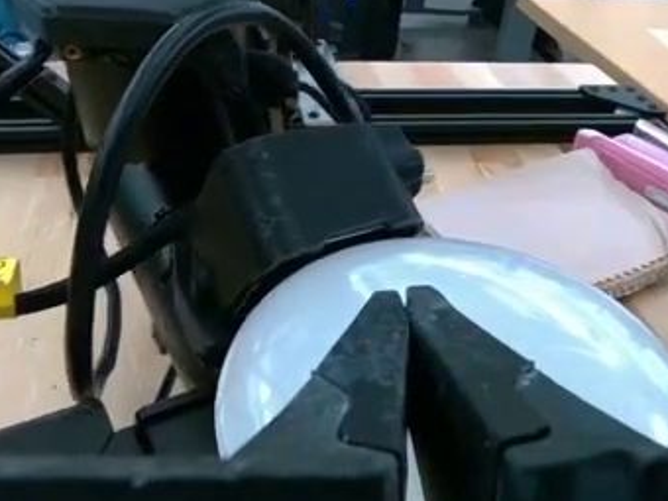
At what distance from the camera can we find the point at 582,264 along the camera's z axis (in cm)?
36.7

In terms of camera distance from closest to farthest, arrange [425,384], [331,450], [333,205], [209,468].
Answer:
[209,468] < [331,450] < [425,384] < [333,205]

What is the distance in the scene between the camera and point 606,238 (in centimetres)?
38.3

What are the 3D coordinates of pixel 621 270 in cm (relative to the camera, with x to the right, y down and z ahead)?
(16.6, 1.1, 36.6)

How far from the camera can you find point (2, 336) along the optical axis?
295 mm

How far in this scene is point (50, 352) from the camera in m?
0.291

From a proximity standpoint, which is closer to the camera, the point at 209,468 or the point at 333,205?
the point at 209,468

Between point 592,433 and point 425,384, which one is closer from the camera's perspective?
point 592,433

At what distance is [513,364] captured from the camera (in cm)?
7.7

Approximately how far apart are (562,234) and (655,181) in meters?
0.083

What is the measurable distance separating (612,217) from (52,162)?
36.3cm

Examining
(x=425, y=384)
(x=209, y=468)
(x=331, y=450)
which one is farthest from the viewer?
(x=425, y=384)

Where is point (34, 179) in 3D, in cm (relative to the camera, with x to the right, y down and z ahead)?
(-18.9, -4.5, 40.0)

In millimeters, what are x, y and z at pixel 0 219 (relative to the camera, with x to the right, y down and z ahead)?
(-190, -18, 363)

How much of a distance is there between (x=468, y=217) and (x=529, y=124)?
6.04 inches

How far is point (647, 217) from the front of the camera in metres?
0.402

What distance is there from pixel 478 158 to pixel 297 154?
348mm

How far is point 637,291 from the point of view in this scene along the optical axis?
14.48 inches

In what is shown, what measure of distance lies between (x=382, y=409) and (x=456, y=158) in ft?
1.405

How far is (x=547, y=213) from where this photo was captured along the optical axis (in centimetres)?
39.5

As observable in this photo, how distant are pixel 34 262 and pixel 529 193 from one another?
29.6 centimetres

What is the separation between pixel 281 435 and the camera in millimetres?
62
